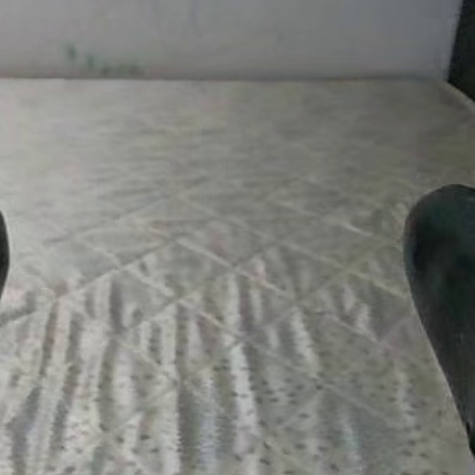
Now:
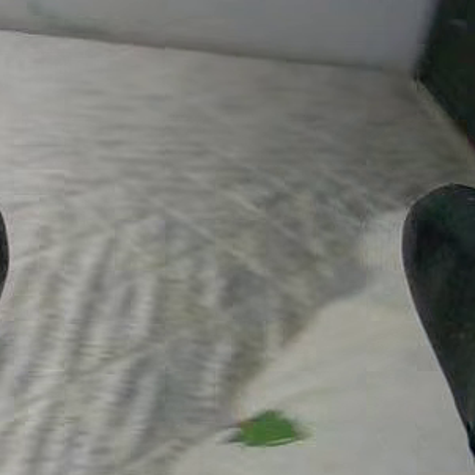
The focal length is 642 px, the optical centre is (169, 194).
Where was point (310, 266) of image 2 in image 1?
hidden
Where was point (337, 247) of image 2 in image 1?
hidden
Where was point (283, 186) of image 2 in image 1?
[375, 205]
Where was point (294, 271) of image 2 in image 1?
hidden
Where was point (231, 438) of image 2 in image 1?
out of view
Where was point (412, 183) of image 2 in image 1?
out of view
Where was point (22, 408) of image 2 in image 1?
[227, 463]
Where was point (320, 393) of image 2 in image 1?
out of view
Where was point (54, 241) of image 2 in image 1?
[182, 287]
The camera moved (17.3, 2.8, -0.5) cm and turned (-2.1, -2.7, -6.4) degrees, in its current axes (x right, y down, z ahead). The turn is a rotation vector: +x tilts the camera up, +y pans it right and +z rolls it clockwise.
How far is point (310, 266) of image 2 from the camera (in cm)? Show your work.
In image 1: hidden, so can't triangulate
Depth ≈ 75.1 cm
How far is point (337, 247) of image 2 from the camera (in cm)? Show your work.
In image 1: hidden, so can't triangulate
Depth ≈ 78.7 cm
